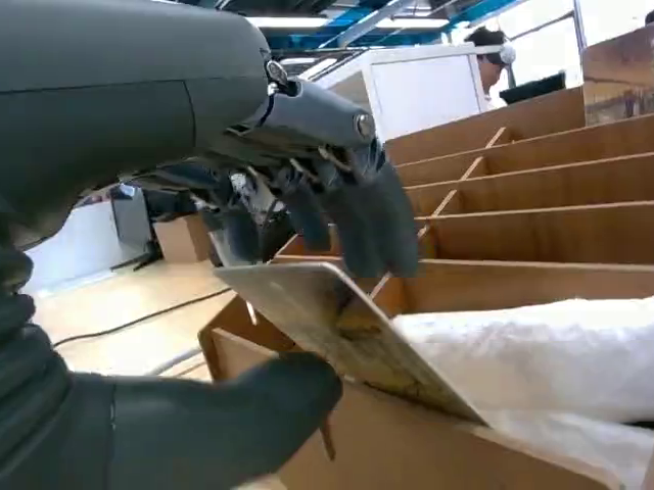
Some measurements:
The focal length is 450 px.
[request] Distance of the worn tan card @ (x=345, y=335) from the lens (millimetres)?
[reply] 109 millimetres.
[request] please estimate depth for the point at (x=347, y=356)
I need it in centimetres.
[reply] 12.1 centimetres.
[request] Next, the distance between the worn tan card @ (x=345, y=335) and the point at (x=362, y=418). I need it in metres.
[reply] 0.041 metres.
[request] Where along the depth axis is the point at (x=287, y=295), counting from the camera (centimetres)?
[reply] 10.8 centimetres.
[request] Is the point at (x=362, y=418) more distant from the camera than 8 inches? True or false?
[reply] False.
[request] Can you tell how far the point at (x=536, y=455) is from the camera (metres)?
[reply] 0.089 metres.
